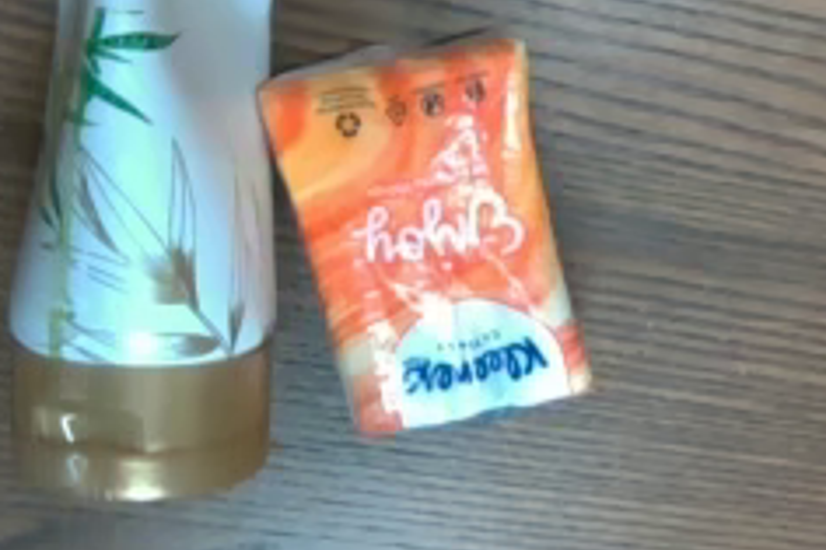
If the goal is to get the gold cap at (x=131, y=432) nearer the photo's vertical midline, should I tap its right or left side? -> left
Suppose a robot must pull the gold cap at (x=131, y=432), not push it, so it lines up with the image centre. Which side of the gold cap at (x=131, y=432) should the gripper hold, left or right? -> right
